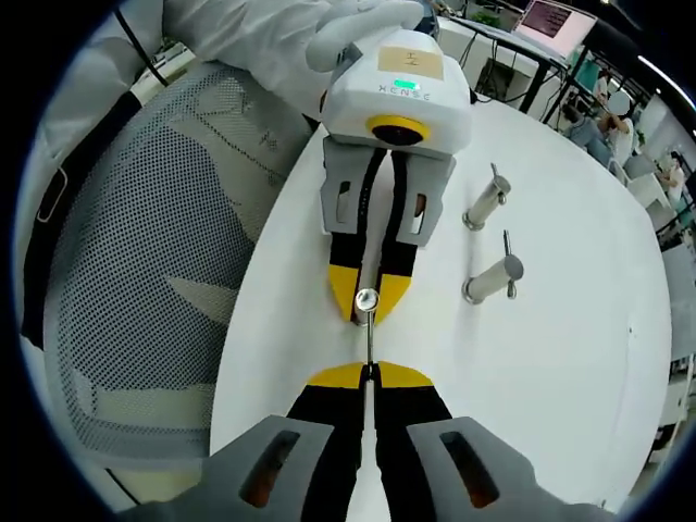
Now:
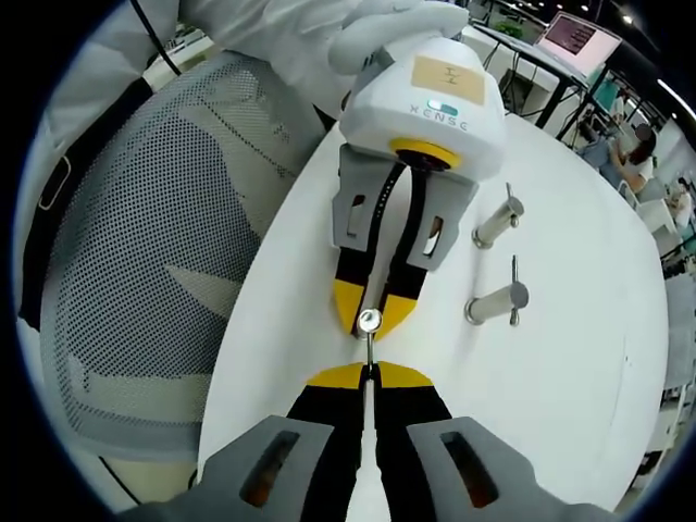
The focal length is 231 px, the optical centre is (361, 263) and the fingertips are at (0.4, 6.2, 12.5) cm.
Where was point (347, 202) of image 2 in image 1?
[334, 190]
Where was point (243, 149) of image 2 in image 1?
[232, 157]
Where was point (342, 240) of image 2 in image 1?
[332, 226]
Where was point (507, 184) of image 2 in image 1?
[491, 164]
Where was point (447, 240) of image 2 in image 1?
[432, 215]
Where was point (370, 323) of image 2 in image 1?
[367, 303]
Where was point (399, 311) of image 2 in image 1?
[395, 291]
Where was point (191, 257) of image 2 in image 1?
[189, 265]
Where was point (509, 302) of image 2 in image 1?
[505, 275]
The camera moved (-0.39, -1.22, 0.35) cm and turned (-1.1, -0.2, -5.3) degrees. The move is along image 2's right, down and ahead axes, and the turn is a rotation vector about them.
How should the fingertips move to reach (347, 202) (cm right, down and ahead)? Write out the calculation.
In image 1: (334, 190)
Lens distortion: too large to triangulate
Estimated depth ≈ 13.3 cm
Right of the camera = (x - centre x) * depth / focal length = (347 - 361) * 13.3 / 231 = -0.8 cm
Down from the camera = (y - centre y) * depth / focal length = (202 - 263) * 13.3 / 231 = -3.5 cm
Offset = (right, down, depth) - fingertips = (-0.8, -3.5, 13.3) - (0.4, 6.2, 12.5) = (-1.2, -9.7, 0.8) cm
Between the fingers? no
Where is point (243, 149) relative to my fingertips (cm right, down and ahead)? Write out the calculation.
In image 1: (232, 157)
Lens distortion: too large to triangulate
Estimated depth ≈ 20.5 cm
Right of the camera ≈ -12.9 cm
Down from the camera ≈ -12.5 cm
Offset = (right, down, depth) - fingertips = (-12.9, -12.5, 20.5) - (0.4, 6.2, 12.5) = (-13.3, -18.7, 8.0) cm
Between the fingers? no
